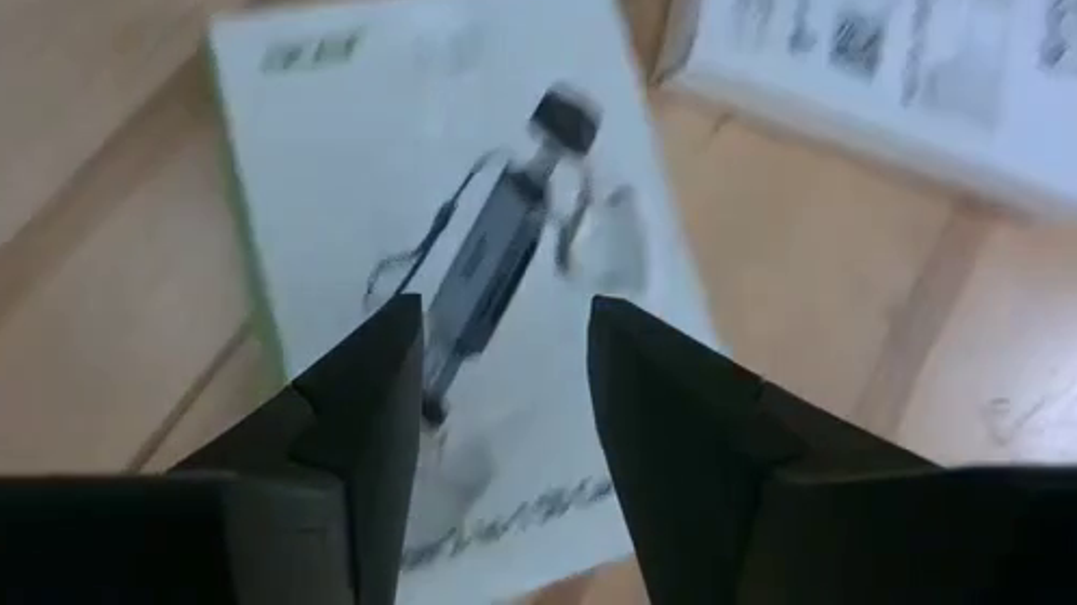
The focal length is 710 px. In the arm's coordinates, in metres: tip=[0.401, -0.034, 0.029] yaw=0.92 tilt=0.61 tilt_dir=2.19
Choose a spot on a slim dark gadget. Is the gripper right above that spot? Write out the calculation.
Slim dark gadget: pixel (457, 260)
Spot straight below the gripper: (486, 337)
Offset right in the picture ~ -0.005 m
Offset up in the picture ~ 0.014 m
Picture right, in the arm's axes = (cos(yaw), sin(yaw)) = (cos(0.92), sin(0.92)) = (0.606, 0.796)
Picture up, in the arm's axes = (-sin(yaw), cos(yaw)) = (-0.796, 0.606)
Move = offset right * picture right + offset up * picture up = -0.005 * (0.606, 0.796) + 0.014 * (-0.796, 0.606) = (-0.014, 0.005) m
Target = tip + move = (0.401, -0.034) + (-0.014, 0.005) = (0.387, -0.029) m
Distance to move = sqrt((-0.014)**2 + 0.005**2) = 0.015 m
Lined up (within 0.02 m)? 0.015 < 0.02, so yes
